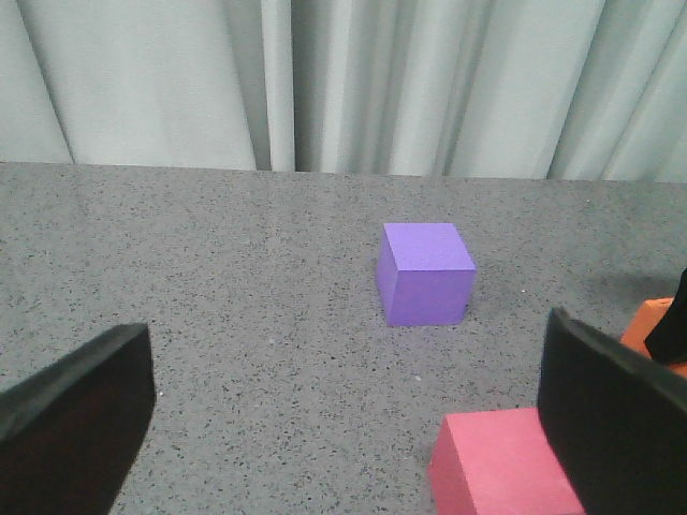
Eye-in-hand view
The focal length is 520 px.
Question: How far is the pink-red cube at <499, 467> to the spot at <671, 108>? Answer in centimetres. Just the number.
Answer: 51.7

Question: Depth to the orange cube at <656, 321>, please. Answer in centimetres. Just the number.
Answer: 35.2

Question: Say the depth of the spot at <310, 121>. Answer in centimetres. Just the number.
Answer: 60.5

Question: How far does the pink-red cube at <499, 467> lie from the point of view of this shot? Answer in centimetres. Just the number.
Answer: 26.9

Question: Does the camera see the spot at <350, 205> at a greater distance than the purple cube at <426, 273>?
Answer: yes

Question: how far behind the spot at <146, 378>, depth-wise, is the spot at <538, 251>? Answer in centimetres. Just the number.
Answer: 42.9

